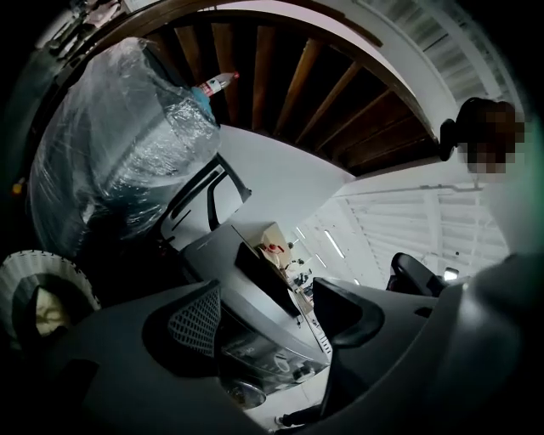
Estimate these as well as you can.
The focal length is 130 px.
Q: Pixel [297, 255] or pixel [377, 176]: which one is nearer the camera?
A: pixel [377, 176]
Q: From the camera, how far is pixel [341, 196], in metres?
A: 2.15
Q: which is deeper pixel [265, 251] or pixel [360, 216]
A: pixel [360, 216]
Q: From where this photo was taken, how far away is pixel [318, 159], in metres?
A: 1.59
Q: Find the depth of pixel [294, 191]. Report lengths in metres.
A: 1.63
